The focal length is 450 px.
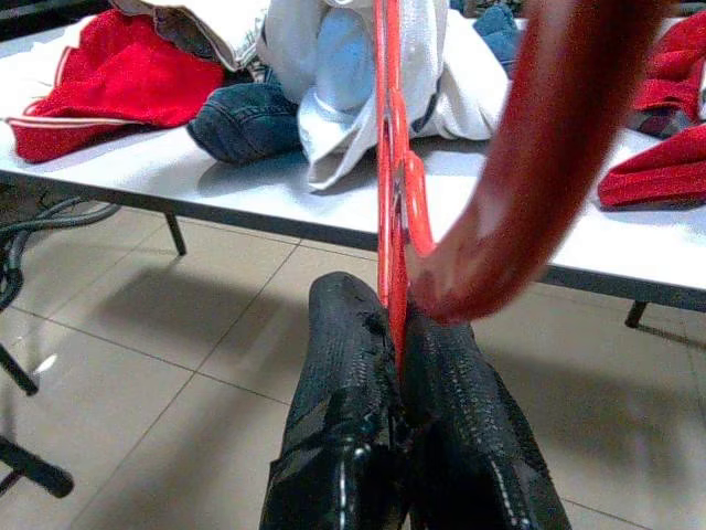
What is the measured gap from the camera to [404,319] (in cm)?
7.5

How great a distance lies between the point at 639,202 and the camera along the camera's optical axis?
0.29 m

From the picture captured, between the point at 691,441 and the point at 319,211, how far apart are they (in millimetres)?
941

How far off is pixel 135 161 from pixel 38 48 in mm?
365

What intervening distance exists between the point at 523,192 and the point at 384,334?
35 millimetres

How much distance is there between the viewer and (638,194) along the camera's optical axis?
10.99 inches

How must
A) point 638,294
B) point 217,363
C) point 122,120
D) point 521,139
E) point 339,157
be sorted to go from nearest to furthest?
point 521,139
point 638,294
point 339,157
point 122,120
point 217,363

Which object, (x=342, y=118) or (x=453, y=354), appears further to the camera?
(x=342, y=118)

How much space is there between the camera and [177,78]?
48.2 centimetres

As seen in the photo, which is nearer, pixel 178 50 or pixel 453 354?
pixel 453 354

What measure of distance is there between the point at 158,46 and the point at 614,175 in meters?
0.47

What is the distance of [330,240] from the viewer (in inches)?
11.83

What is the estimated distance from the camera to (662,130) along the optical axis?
0.37 metres

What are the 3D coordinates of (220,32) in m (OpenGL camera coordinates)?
(-0.129, 0.229, -0.448)

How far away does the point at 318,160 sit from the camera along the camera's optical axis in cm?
30.8

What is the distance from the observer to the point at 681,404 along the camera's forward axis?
90.3 cm

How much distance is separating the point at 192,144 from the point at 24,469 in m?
0.79

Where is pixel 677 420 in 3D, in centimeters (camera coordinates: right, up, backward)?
(65.0, -31.2, -88.0)

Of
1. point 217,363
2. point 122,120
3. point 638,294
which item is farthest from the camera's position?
point 217,363

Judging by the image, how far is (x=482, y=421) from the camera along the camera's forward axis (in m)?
0.06

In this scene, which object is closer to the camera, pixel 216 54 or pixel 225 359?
pixel 216 54

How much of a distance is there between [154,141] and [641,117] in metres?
0.44

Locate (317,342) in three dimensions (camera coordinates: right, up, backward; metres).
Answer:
(-0.005, -0.013, -0.070)
